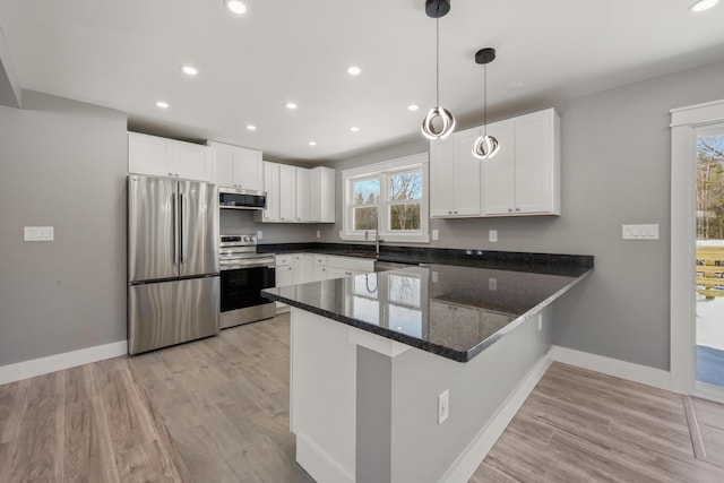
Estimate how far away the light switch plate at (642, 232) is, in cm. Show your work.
Opposite edges: (621, 232), (659, 231)
True size ~ 30.2 cm
Apparent size = sqrt((659 - 621)**2 + (232 - 231)**2) = 38 px
Focal length ~ 310 px
Distance = focal length * true size / apparent size = 310 * 30.2 / 38 = 246.4 cm
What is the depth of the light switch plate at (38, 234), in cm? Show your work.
Opposite edges: (23, 233), (54, 233)
True size ~ 27.2 cm
Apparent size = 54 - 23 = 31 px
Distance = focal length * true size / apparent size = 310 * 27.2 / 31 = 272.0 cm
